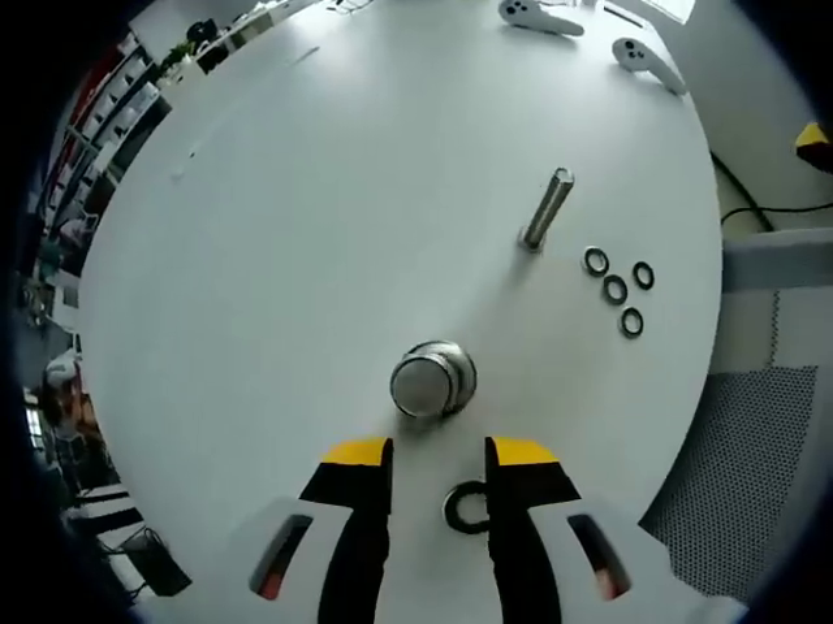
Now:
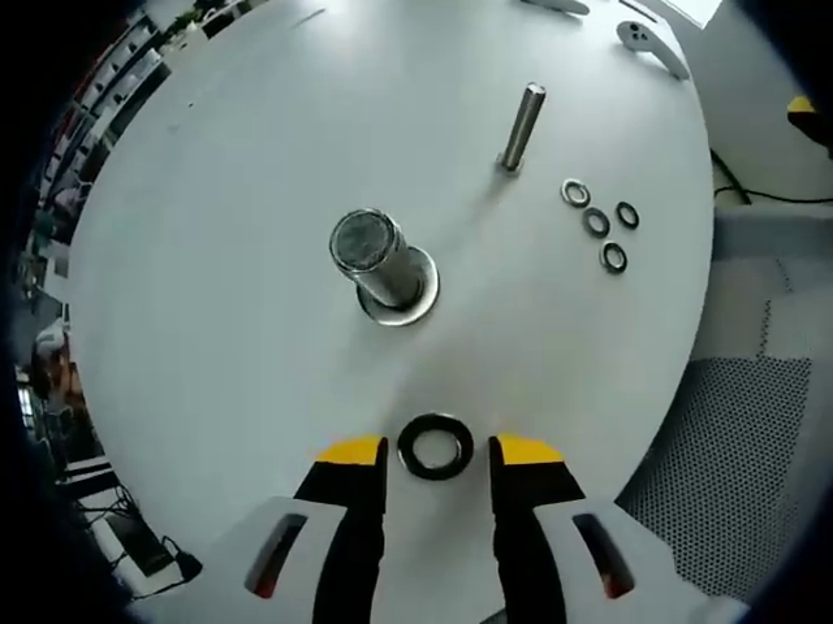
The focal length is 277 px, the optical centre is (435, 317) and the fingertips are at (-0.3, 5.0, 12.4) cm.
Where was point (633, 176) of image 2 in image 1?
[643, 221]
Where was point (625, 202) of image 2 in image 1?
[641, 261]
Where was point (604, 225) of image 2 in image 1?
[622, 291]
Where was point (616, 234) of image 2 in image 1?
[633, 298]
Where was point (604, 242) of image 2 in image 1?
[622, 308]
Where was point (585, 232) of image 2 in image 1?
[604, 300]
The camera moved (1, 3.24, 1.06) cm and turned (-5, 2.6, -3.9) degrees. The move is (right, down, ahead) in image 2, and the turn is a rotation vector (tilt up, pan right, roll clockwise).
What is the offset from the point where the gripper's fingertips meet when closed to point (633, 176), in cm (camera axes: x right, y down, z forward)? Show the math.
In image 1: (643, 221)
Lens distortion: too large to triangulate
Depth by eye ≈ 14.0 cm
Right of the camera ≈ 14.1 cm
Down from the camera ≈ -10.1 cm
Offset = (right, down, depth) - fingertips = (14.1, -10.1, 14.0) - (-0.3, 5.0, 12.4) = (14.4, -15.1, 1.6) cm
Between the fingers? no
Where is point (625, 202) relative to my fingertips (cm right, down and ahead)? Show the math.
In image 1: (641, 261)
Lens distortion: too large to triangulate
Depth by eye ≈ 13.6 cm
Right of the camera ≈ 12.2 cm
Down from the camera ≈ -7.5 cm
Offset = (right, down, depth) - fingertips = (12.2, -7.5, 13.6) - (-0.3, 5.0, 12.4) = (12.5, -12.5, 1.2) cm
Between the fingers? no
